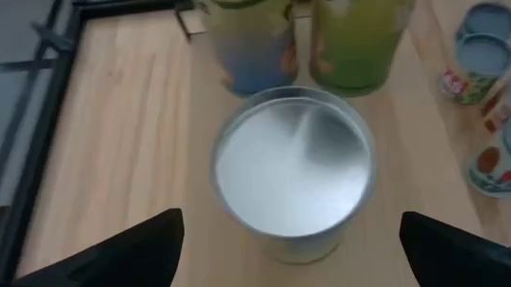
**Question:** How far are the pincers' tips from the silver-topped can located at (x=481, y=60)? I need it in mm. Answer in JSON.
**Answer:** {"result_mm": 374}

